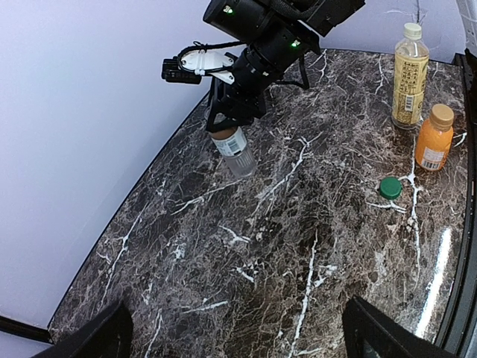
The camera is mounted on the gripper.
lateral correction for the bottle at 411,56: right by 282 millimeters
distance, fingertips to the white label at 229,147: 372 millimeters
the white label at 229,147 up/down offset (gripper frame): down by 42 millimeters
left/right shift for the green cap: right by 261 millimeters
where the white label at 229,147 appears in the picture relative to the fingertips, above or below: above
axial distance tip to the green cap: 272 millimeters
